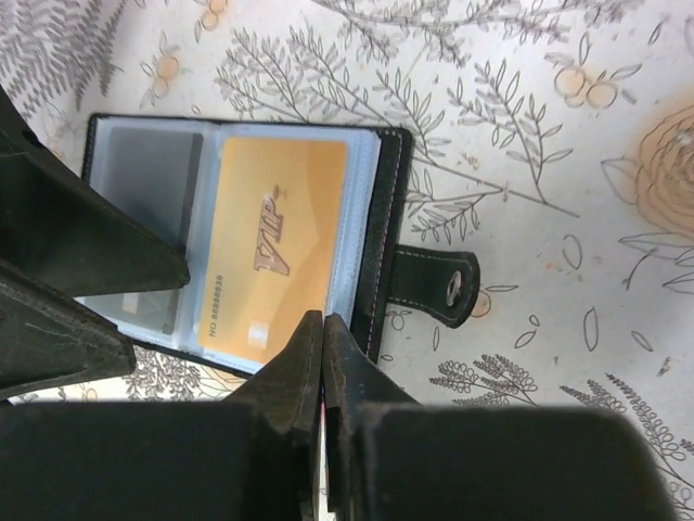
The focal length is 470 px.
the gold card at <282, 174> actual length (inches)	3.4
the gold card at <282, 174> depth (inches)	7.0
